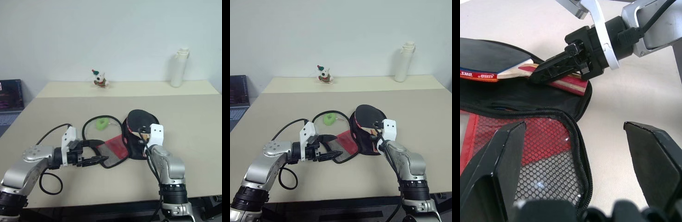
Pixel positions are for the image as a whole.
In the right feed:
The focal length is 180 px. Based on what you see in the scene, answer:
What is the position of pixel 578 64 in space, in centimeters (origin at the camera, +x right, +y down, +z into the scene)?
(0.8, -5.6, 21.8)

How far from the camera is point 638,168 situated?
0.090m

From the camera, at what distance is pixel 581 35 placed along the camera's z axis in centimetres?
20.4

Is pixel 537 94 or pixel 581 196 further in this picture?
pixel 537 94

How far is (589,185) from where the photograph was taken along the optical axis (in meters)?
0.167

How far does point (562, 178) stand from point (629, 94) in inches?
6.55

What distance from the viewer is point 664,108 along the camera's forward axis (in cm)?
26.1

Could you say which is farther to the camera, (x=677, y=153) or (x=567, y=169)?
(x=567, y=169)

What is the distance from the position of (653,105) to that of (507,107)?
199 millimetres

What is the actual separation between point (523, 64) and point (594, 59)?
101mm

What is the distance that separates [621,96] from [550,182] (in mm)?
164

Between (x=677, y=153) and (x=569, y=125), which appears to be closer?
(x=677, y=153)

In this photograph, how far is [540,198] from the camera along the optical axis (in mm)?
159

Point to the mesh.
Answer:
[537,157]

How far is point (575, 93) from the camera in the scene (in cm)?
25.1

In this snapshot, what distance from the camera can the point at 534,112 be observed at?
20.6cm

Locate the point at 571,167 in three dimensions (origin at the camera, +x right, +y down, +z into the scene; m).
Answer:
(0.000, 0.057, 0.182)

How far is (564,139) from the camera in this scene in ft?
0.655
